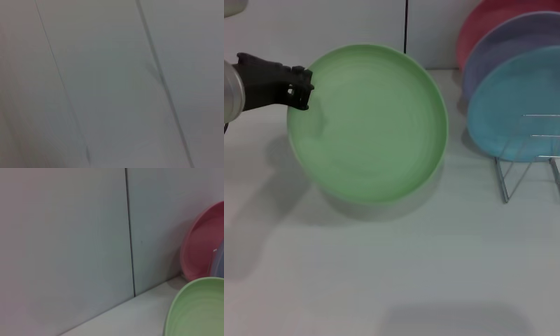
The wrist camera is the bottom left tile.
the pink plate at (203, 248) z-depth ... 47.4 centimeters
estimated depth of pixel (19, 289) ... 35.1 centimeters
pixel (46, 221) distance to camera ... 32.3 centimeters
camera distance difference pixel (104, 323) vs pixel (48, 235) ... 11.6 centimeters
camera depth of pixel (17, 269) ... 33.4 centimeters
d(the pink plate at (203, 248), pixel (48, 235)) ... 33.3 centimeters
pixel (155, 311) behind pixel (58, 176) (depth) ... 15.6 centimeters
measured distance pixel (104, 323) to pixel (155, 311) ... 11.2 centimeters
